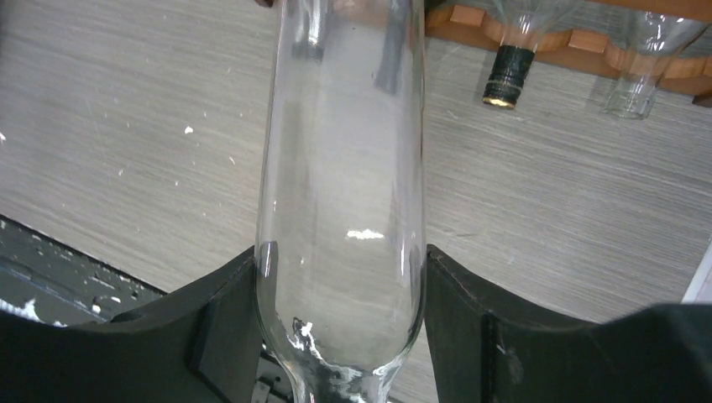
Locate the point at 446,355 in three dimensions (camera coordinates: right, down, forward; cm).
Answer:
(2.8, 4.4, 10.6)

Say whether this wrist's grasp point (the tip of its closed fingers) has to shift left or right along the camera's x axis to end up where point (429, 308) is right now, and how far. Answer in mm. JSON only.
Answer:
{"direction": "right", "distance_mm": 30}

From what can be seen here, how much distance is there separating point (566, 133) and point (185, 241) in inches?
16.23

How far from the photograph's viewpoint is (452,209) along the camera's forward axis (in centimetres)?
35.3

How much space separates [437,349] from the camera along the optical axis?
12.0cm

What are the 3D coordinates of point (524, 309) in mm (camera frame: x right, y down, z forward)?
(38, 23, 79)

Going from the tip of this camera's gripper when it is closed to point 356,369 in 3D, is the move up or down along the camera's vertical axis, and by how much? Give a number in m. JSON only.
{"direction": "down", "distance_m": 0.028}

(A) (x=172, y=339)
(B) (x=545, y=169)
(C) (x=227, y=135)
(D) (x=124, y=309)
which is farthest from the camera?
(D) (x=124, y=309)

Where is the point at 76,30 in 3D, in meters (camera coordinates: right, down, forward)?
(-0.334, -0.213, 0.436)

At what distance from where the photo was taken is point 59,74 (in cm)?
44.5

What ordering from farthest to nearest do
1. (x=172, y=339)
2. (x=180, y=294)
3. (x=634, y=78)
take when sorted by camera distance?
(x=634, y=78) > (x=180, y=294) > (x=172, y=339)

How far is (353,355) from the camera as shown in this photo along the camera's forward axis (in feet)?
0.33

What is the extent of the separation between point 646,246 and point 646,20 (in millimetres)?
186

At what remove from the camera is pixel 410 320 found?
0.11 m

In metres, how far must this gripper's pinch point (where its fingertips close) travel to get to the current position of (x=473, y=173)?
0.24

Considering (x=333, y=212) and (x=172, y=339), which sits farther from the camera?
(x=333, y=212)

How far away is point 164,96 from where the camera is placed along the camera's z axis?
0.41 meters

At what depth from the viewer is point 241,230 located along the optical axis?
15.88 inches

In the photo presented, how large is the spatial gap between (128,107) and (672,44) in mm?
527

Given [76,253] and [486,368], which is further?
[76,253]

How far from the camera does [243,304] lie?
10.7cm

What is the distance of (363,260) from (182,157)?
373 millimetres

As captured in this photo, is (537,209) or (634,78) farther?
(537,209)

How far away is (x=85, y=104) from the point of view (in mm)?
440

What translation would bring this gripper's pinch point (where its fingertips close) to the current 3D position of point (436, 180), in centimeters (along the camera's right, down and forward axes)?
(8.5, -4.2, 20.5)

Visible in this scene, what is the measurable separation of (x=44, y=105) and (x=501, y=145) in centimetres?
54.5

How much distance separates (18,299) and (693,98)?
77.9cm
